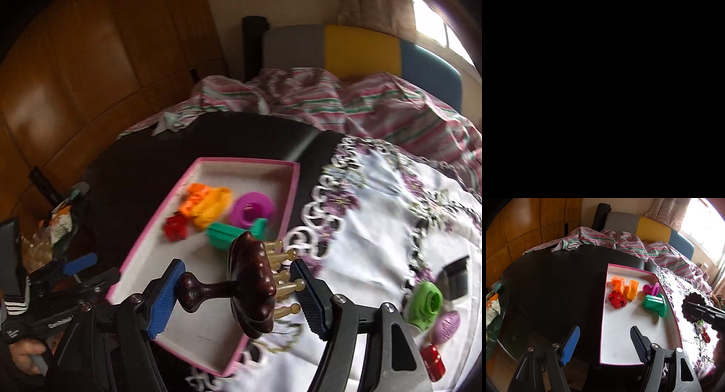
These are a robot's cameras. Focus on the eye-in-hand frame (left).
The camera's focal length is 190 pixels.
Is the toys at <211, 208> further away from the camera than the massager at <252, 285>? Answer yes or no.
Yes
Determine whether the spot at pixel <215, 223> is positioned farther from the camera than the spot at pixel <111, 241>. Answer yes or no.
No
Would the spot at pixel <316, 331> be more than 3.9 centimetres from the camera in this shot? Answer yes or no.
Yes
